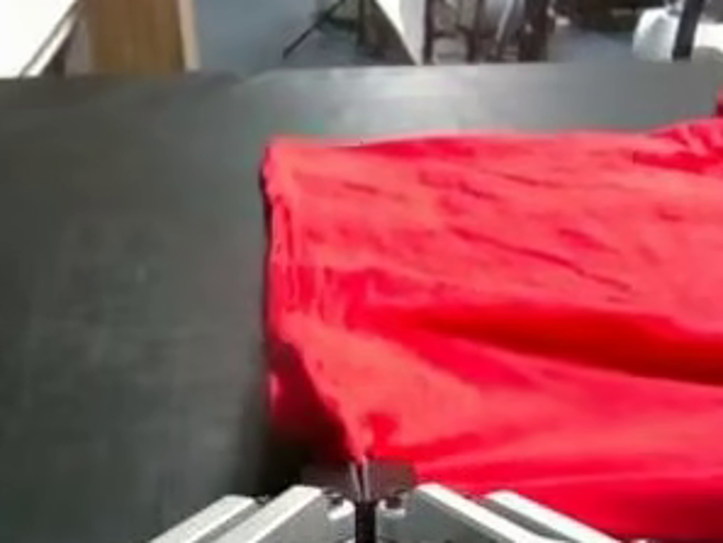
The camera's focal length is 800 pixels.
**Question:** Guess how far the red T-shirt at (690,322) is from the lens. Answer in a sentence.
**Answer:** Measured from the camera, the red T-shirt at (690,322) is 0.301 m away.

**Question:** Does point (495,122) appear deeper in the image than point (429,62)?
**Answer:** No

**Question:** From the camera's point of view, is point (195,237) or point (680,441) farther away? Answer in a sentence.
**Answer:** Measured from the camera, the farther of point (680,441) and point (195,237) is point (195,237).

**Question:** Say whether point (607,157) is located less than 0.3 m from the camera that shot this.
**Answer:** No

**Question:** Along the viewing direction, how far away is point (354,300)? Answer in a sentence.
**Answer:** The depth of point (354,300) is 0.316 m.

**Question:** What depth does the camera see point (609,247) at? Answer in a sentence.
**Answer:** Seen from the camera, point (609,247) lies at a depth of 0.366 m.

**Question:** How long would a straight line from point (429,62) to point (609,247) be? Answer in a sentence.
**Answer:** The direct distance between point (429,62) and point (609,247) works out to 3.060 m.

